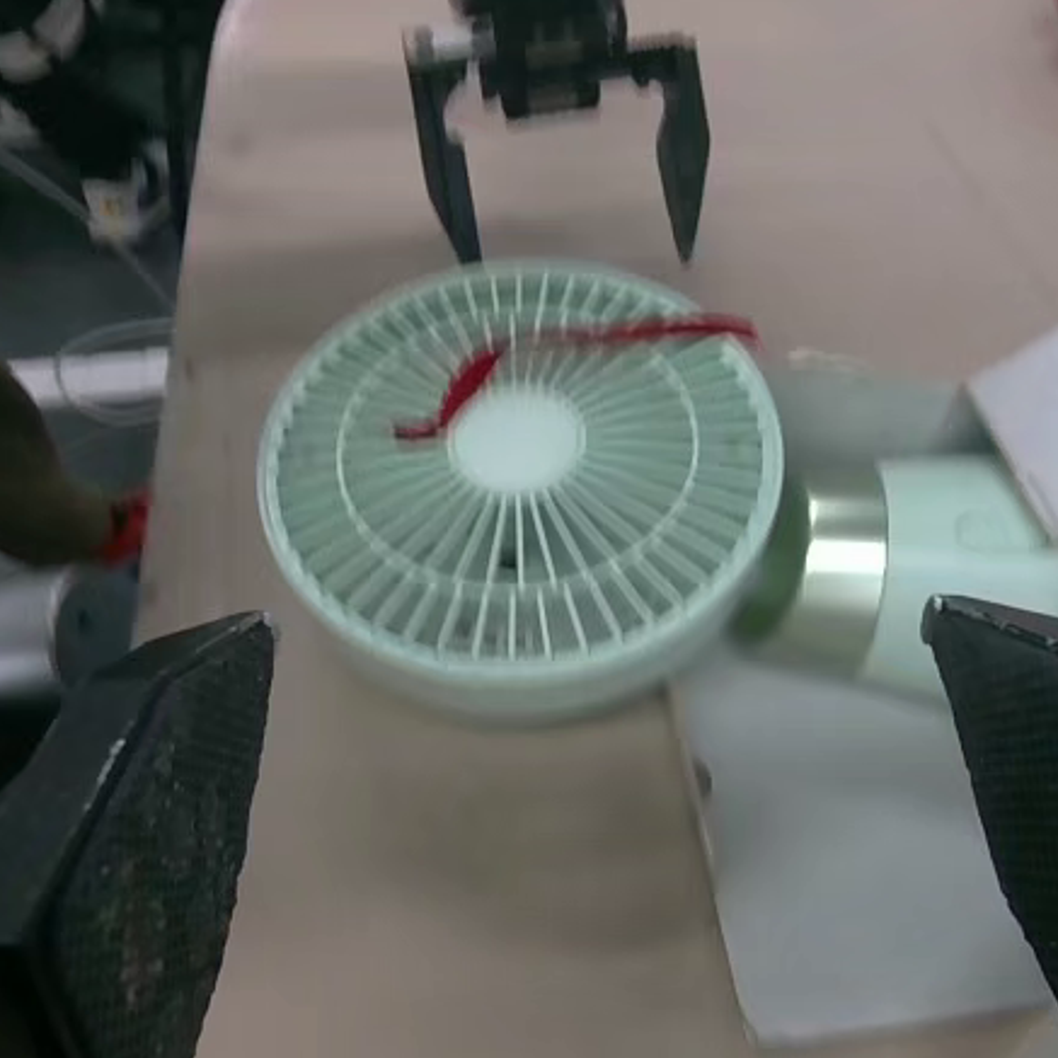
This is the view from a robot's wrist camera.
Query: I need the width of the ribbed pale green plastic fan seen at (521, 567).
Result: Around 5.3 inches across.
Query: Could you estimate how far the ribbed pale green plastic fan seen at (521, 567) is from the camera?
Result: Approximately 9.3 inches.
